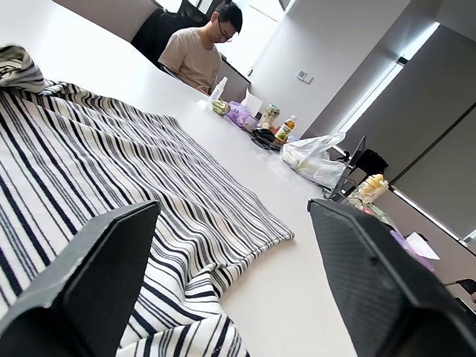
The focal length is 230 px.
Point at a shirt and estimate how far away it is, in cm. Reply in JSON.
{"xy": [195, 63], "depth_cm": 156.5}
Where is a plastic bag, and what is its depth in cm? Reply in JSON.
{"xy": [306, 155], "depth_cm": 87.5}
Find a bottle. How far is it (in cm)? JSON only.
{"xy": [285, 130], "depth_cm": 116.3}
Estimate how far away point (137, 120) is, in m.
0.348
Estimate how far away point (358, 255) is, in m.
0.065
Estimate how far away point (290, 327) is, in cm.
19.6
